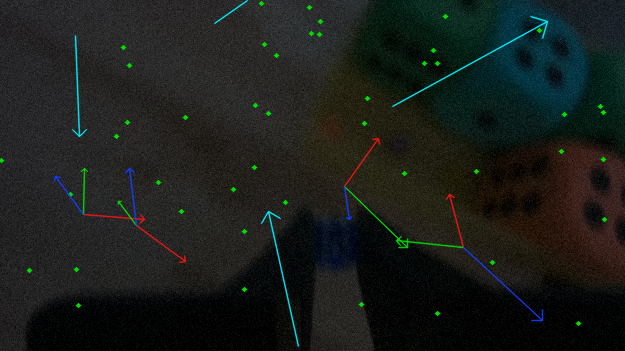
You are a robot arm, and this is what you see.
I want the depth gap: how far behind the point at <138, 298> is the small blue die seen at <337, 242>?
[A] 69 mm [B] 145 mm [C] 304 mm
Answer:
A
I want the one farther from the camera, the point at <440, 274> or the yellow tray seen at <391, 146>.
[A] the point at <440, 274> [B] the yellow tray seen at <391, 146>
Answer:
B
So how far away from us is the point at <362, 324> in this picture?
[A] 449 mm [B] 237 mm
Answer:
B
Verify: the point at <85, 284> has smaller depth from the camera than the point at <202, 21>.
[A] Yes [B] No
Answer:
A
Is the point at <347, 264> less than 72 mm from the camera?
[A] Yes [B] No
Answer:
B
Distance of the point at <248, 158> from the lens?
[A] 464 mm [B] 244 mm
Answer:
B
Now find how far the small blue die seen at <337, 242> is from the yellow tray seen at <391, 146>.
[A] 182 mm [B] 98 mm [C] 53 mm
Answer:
A
